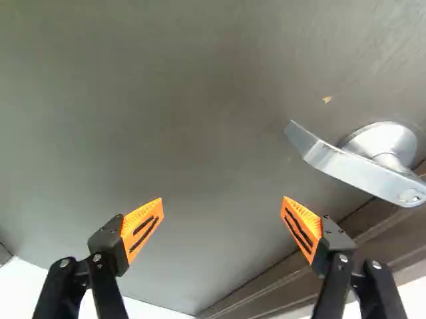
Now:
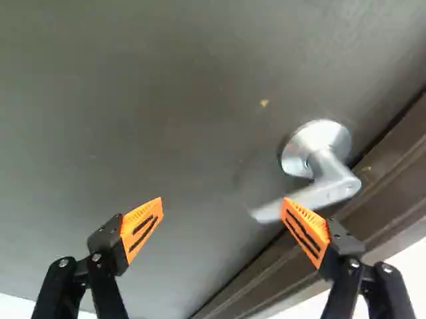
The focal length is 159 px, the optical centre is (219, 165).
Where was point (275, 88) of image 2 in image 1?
[343, 84]
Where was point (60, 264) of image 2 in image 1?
on the gripper
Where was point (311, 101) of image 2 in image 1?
[379, 101]
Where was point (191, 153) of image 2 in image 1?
[238, 147]
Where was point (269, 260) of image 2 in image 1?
[298, 266]
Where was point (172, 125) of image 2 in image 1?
[225, 117]
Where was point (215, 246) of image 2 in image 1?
[242, 244]
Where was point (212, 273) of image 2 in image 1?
[232, 271]
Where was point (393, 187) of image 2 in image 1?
out of view
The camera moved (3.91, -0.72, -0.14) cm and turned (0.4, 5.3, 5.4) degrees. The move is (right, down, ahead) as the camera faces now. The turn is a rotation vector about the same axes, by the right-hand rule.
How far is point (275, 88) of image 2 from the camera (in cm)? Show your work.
Match in image 1: (343, 84)
Lens distortion: small
Corrected for the turn = (343, 84) rotated by (-0.4, -5.3, -5.4) degrees = (313, 80)
Disparity in x = 313 - 275 = 38 px
Pixels from centre = 313 - 219 = 94 px
Depth = (focal length * move right - pixels from centre * move ahead) / disparity = (159 * 3.91 - 94 * (-0.14)) / 38 = (621.69 - (-13.16)) / 38 = 634.85 / 38 = 16.7 cm
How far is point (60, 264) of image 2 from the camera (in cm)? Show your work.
Match in image 1: it moves with the camera, so can't triangulate
Depth ~ 9.7 cm
